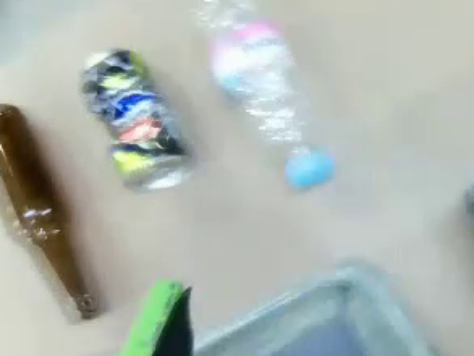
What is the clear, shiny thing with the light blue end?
A plastic bottle
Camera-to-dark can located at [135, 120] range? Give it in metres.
0.432 m
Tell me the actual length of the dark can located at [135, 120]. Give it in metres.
0.120 m
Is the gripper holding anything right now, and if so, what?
No, nothing
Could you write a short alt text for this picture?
A blurry view of a brown bottle, a colorful can and a clear plastic bottle lying on a pale surface near a grey tray.
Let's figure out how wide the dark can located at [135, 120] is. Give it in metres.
0.052 m
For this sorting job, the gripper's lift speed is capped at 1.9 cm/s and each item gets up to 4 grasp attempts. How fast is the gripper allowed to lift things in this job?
The gripper may lift at up to 1.9 cm/s.
